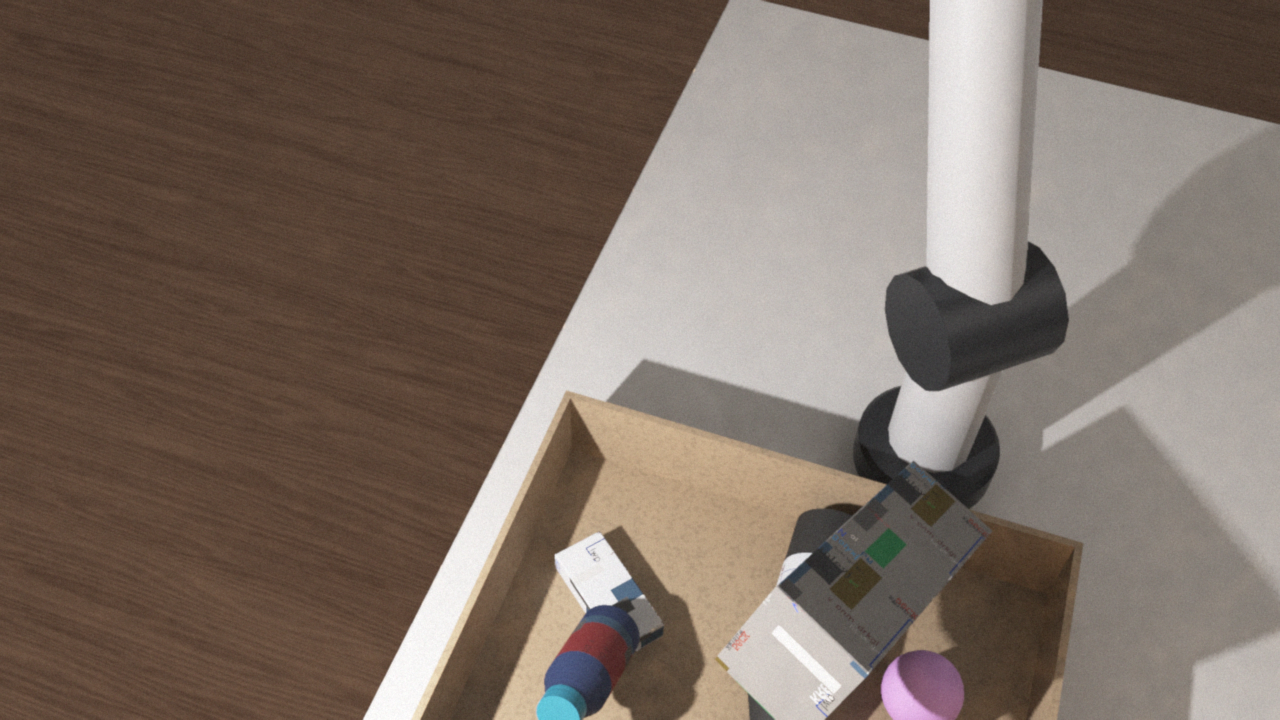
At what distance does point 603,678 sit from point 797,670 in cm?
15.0

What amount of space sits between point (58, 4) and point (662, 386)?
2193 mm

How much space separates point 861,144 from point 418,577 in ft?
3.30

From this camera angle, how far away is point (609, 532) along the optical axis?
101.6 centimetres

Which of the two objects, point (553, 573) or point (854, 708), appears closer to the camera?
point (854, 708)

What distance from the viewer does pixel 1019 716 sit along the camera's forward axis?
3.059ft

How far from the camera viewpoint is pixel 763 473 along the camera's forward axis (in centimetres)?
99.7

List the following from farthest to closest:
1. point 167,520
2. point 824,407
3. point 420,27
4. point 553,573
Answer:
point 420,27 → point 167,520 → point 824,407 → point 553,573

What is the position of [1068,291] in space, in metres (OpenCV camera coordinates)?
(0.391, -0.063, 1.185)

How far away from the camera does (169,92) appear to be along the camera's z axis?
101.57 inches

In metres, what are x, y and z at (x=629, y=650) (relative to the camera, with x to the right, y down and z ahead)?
(-0.007, 0.202, 0.902)

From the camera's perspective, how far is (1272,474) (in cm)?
106.9

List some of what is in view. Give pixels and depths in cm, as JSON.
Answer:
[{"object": "ball", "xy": [922, 687], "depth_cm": 88.6}]

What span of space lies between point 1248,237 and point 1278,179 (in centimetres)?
9.5

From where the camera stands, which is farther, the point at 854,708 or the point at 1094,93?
the point at 1094,93

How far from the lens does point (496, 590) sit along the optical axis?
948mm

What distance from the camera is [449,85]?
8.576 ft

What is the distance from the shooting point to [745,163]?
1276 mm
